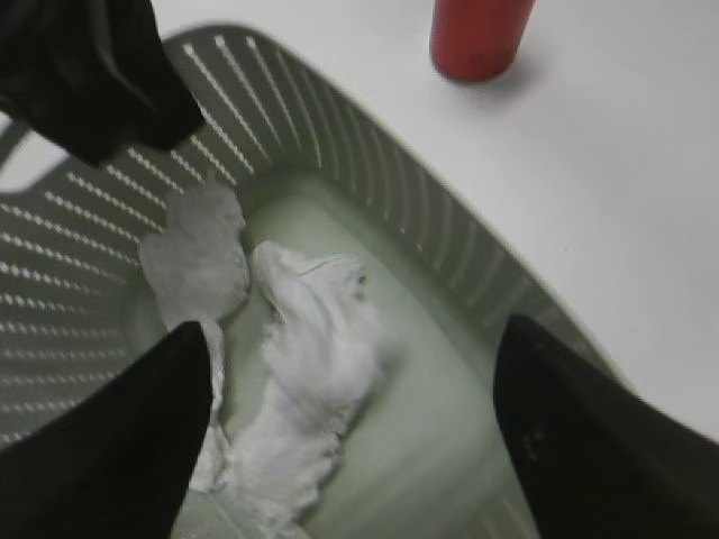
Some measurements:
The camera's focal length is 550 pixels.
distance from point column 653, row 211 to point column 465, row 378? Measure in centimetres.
~13.6 centimeters
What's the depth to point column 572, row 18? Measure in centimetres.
~34.6 centimeters
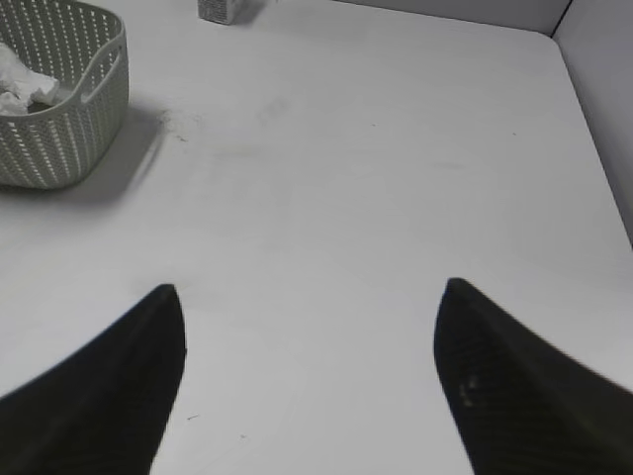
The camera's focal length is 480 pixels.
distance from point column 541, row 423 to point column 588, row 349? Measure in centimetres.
~33.0 centimeters
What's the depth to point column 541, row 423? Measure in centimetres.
~7.3 centimeters
